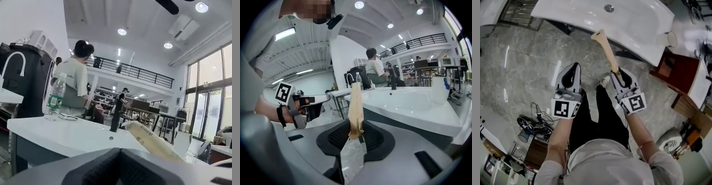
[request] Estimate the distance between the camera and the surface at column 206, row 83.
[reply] Around 402 cm
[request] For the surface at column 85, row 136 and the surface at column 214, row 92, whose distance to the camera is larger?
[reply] The surface at column 214, row 92
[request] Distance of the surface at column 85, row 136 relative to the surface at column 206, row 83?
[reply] Around 584 cm
